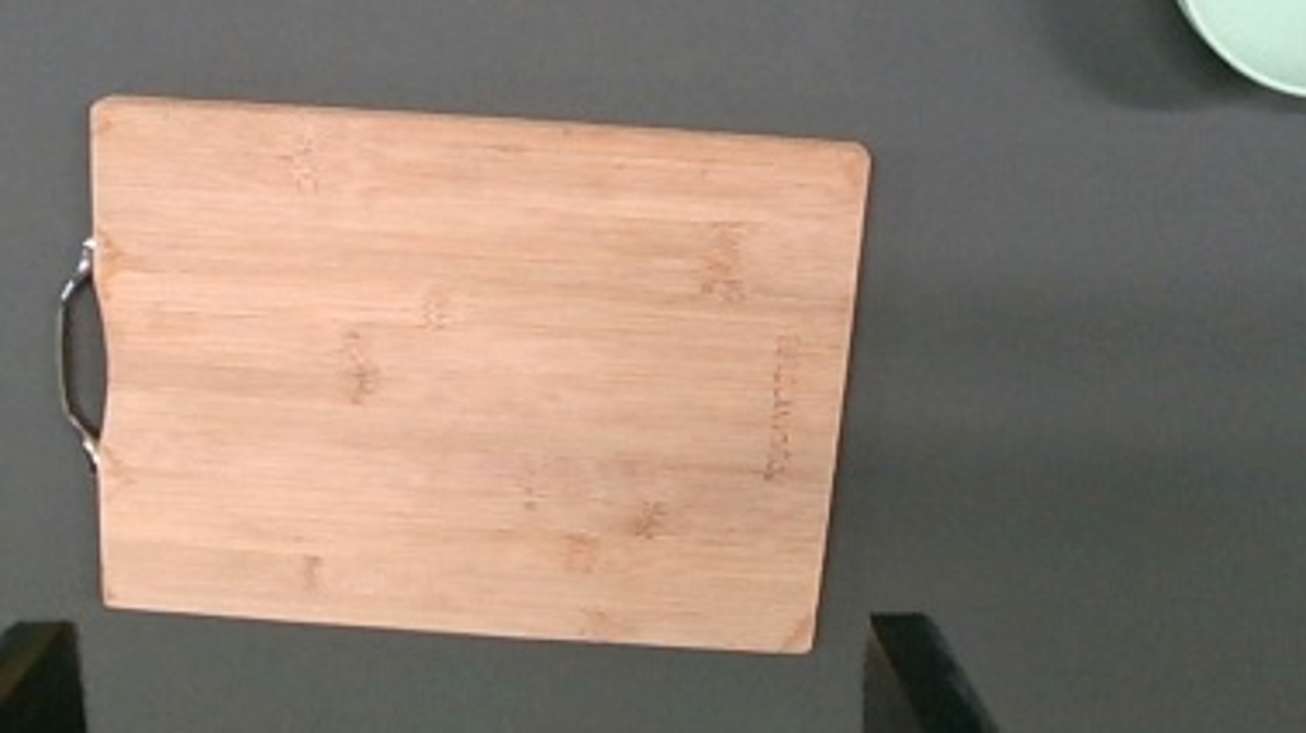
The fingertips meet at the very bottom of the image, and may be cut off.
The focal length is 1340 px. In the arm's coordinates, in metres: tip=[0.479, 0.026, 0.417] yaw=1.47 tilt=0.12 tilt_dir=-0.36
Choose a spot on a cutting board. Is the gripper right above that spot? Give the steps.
Cutting board: at (457, 375)
Going straight down, the gripper lands at: (567, 150)
Offset right in the image ≈ -0.051 m
Offset up in the image ≈ -0.102 m
Image right, in the arm's axes = (cos(yaw), sin(yaw)) = (cos(1.47), sin(1.47)) = (0.101, 0.995)
Image up, in the arm's axes = (-sin(yaw), cos(yaw)) = (-0.995, 0.101)
Move = offset right × image right + offset up × image up = -0.051 × (0.101, 0.995) + (-0.102) × (-0.995, 0.101) = (0.096, -0.061) m
Goal = tip + move = (0.479, 0.026) + (0.096, -0.061) = (0.575, -0.035) m
Distance to move = √(0.096² + (-0.061)²) = 0.114 m
Lined up (within 0.02 m)? 0.114 ≥ 0.02, so no
